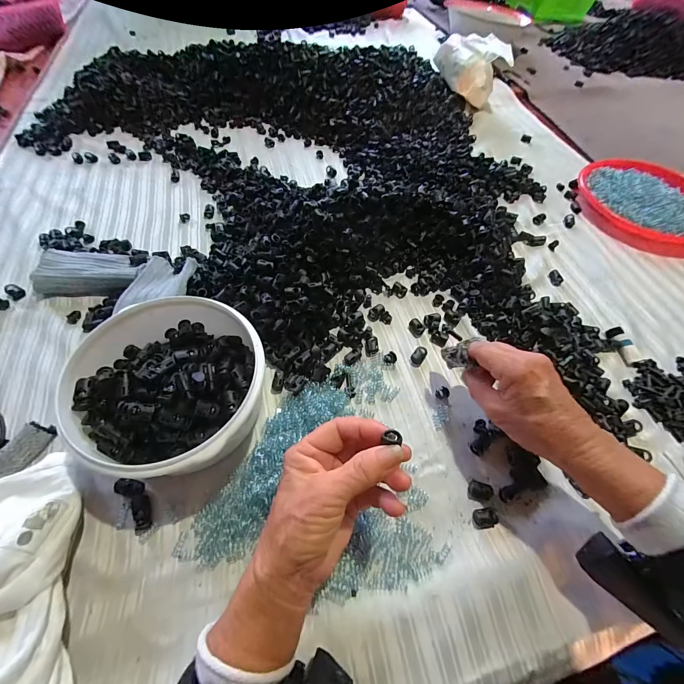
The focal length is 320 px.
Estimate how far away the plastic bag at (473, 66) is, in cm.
70.4
